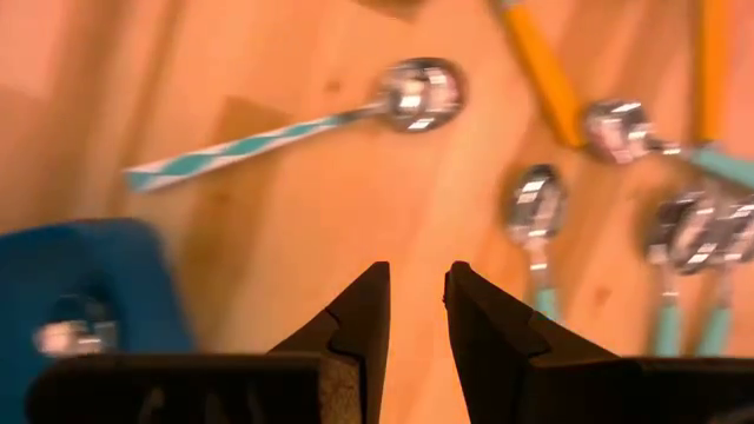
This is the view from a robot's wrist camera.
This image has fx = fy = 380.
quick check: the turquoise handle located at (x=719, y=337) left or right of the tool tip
right
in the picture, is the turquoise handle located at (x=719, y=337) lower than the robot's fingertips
yes
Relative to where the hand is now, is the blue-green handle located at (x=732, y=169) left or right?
right
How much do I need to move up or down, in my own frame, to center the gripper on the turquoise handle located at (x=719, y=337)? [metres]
down by 0.132 m
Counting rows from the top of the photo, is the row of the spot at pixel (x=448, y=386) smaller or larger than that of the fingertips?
larger
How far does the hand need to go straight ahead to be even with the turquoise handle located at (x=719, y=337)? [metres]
0.139 m
